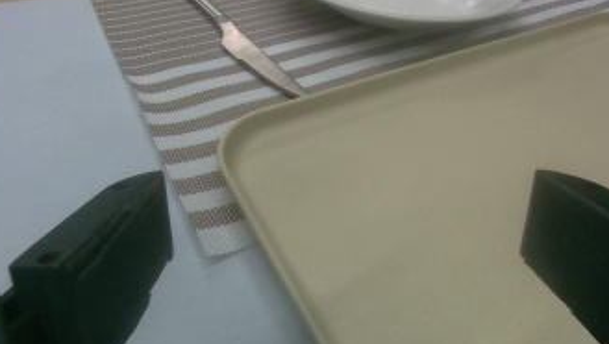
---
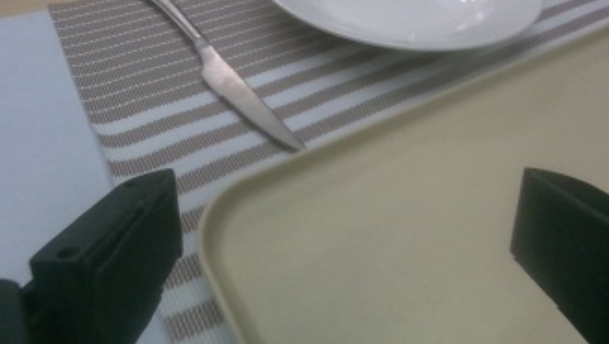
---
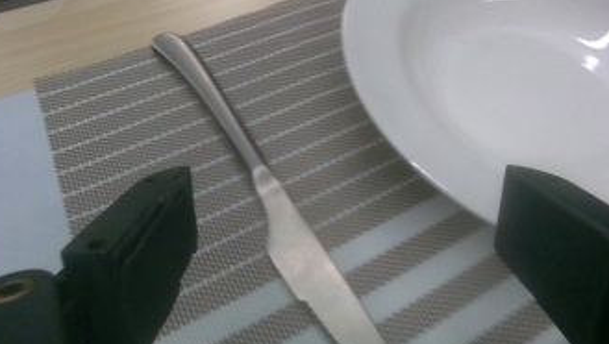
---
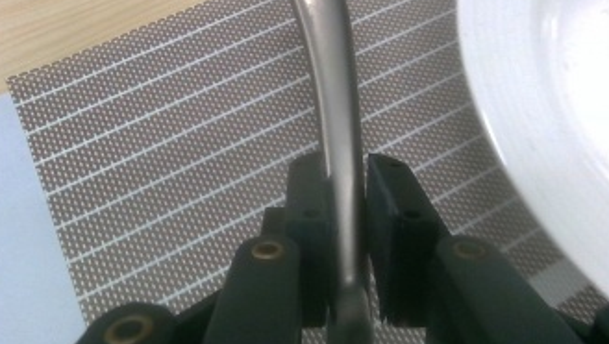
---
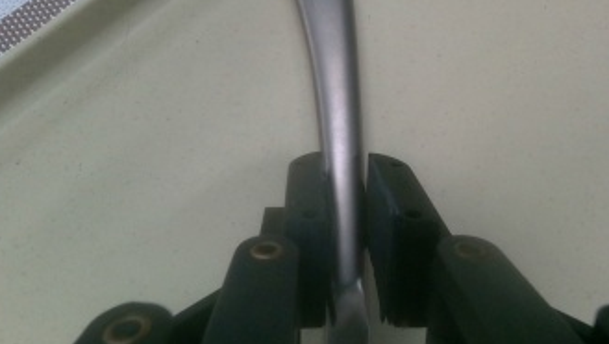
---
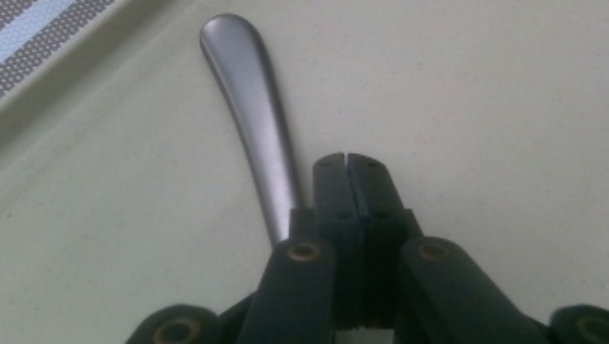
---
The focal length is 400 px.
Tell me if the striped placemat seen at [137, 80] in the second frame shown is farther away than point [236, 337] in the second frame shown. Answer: Yep
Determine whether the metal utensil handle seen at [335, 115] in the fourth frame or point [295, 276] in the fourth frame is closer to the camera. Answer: Point [295, 276] in the fourth frame is nearer.
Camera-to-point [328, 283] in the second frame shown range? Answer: Maybe 7 inches.
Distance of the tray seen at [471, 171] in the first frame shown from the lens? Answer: Maybe 8 inches.
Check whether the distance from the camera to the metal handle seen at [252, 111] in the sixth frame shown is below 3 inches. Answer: Nope
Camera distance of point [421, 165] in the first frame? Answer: Point [421, 165] in the first frame sits about 8 inches away.
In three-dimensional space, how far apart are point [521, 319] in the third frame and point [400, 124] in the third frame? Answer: 4 inches or so.
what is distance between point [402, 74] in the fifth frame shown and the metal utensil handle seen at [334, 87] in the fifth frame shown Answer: Estimated: 1 inch.
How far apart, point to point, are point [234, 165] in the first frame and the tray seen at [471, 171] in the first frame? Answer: I'd say 5 inches.
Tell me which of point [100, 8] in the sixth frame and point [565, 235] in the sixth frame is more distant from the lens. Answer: Point [100, 8] in the sixth frame is further away.
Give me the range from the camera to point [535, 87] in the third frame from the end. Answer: Depth: 5 inches.
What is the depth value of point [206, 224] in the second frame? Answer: 7 inches.
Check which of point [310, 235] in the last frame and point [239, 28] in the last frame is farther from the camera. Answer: That's point [239, 28] in the last frame.
